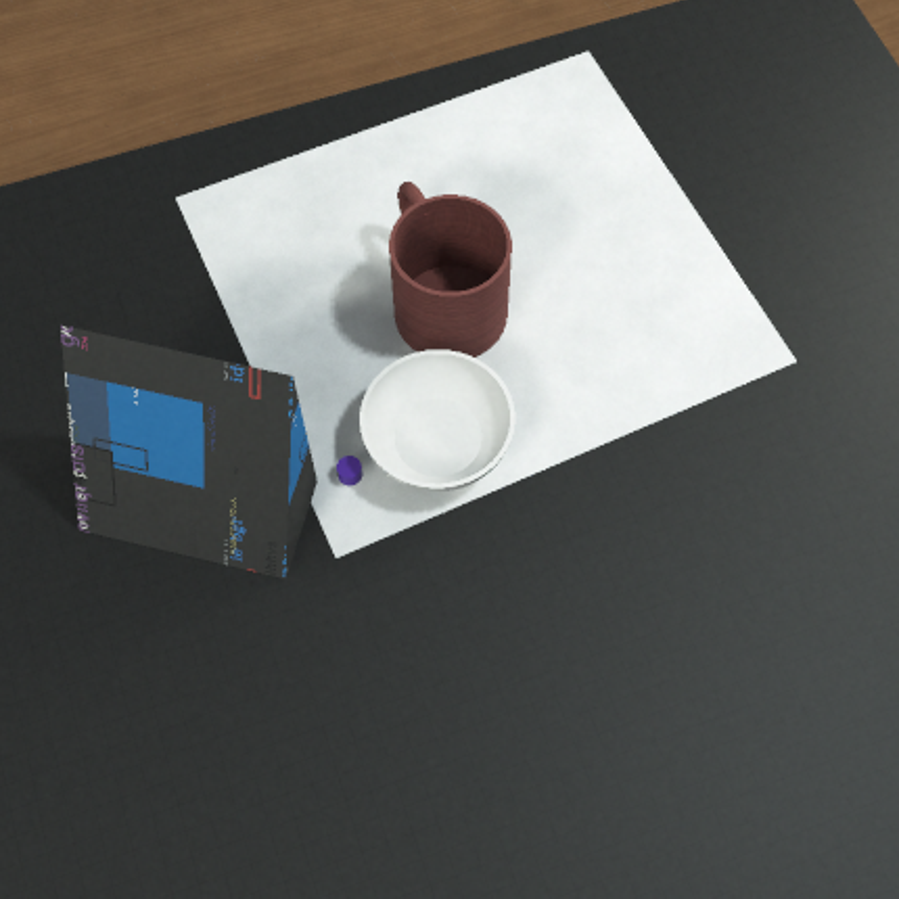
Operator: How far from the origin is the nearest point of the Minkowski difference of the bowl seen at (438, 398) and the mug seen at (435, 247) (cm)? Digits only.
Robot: 1.2
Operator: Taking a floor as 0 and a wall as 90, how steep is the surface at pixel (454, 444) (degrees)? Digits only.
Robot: 0
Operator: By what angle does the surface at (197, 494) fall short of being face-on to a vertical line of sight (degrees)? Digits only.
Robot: 64
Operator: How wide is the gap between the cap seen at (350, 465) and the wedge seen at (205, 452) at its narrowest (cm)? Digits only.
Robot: 1.3
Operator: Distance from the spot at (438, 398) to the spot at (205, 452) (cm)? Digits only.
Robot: 16.4
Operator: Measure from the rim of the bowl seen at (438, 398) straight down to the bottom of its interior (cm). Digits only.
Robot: 2.8
